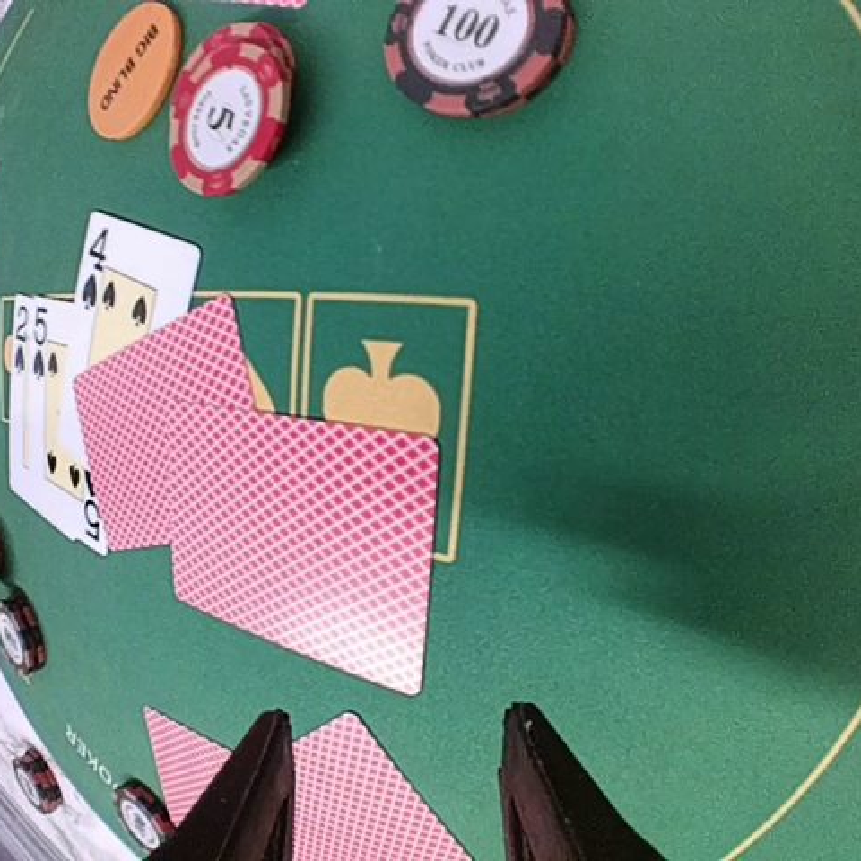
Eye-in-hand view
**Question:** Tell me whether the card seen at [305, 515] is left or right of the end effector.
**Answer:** Left.

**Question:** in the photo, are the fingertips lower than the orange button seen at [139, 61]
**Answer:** Yes.

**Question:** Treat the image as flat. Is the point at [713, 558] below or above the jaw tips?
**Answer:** Above.

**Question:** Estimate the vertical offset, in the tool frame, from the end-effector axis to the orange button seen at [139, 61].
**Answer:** Up: 121mm.

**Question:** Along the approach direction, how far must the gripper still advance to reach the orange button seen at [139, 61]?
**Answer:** Around 139mm.

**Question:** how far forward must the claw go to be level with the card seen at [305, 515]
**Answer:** Around 65mm.

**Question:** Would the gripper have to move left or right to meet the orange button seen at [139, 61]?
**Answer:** Left.

